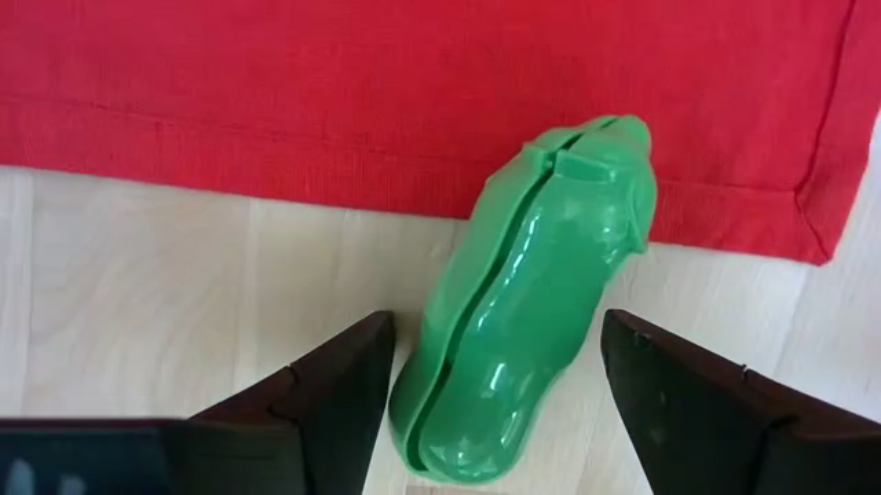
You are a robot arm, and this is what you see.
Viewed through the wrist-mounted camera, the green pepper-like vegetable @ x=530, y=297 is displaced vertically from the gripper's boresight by 2.0 cm up.
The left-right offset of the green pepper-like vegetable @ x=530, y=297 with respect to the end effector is 0.6 cm right.
